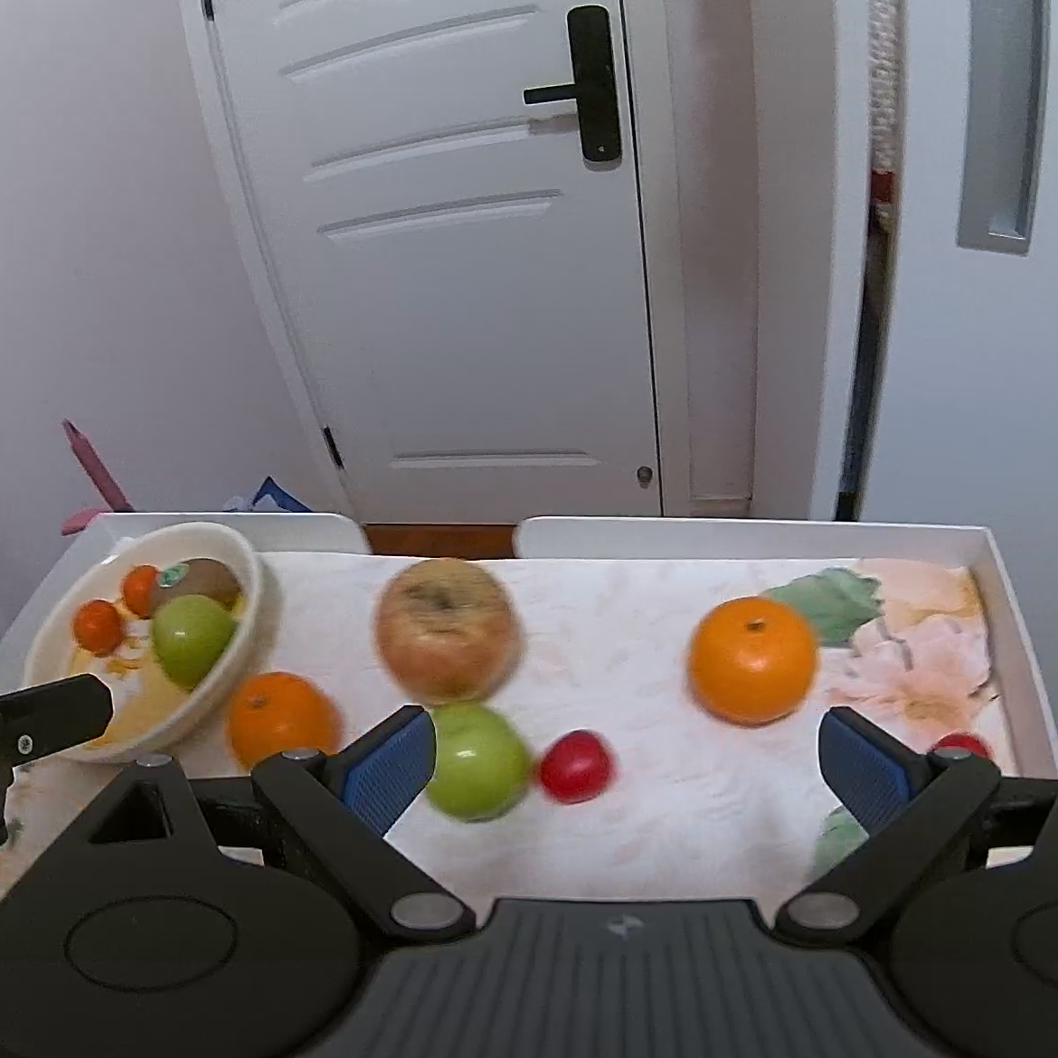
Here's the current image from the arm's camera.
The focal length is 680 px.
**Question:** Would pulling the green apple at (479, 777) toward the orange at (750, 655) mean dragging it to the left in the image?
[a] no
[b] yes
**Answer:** a

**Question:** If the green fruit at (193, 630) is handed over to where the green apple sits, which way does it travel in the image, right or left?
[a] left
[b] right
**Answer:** b

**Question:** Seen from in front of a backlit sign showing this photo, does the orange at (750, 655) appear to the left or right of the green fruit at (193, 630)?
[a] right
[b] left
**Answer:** a

